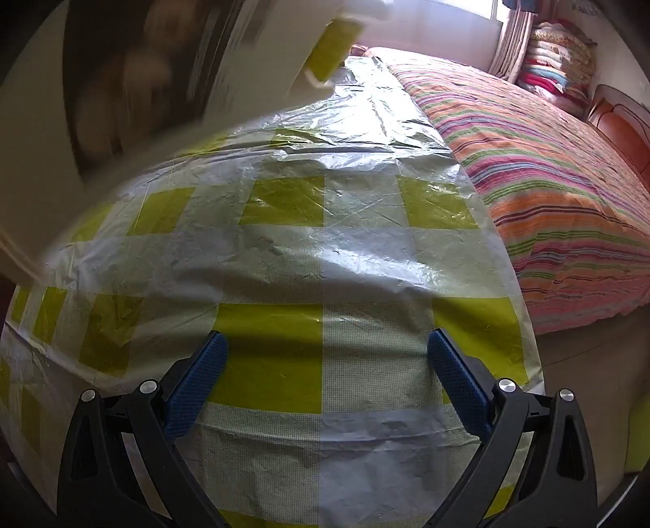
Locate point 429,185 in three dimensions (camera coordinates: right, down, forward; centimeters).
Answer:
(8.7, -6.9, 18.0)

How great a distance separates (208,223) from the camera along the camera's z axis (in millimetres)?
159

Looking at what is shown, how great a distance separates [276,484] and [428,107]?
438 millimetres

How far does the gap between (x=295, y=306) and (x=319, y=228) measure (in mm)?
54

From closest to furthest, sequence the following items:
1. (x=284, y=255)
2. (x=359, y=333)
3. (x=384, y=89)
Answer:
(x=359, y=333)
(x=284, y=255)
(x=384, y=89)

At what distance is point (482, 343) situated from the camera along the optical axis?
112 mm

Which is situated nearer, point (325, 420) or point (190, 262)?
point (325, 420)

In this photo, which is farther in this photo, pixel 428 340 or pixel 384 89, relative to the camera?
pixel 384 89

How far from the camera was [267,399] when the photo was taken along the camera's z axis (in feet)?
0.328

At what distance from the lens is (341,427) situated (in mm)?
92

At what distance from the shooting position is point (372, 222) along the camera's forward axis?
15.6cm

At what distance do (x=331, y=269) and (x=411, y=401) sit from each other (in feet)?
0.261

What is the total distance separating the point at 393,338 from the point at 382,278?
0.113ft

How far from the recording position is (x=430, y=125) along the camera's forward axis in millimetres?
254

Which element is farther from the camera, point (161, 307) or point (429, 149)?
point (429, 149)

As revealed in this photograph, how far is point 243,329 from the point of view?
0.115 meters

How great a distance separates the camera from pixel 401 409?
0.096 metres

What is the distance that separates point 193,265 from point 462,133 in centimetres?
30.0

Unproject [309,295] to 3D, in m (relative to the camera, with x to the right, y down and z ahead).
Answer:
(-0.006, 0.012, 0.128)

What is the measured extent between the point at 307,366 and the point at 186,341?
6.4 cm

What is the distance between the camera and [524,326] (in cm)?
11.2

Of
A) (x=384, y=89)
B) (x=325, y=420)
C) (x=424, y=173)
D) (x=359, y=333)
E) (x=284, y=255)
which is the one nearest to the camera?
(x=325, y=420)

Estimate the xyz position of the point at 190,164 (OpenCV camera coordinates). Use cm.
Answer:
(-12.9, -10.7, 20.9)
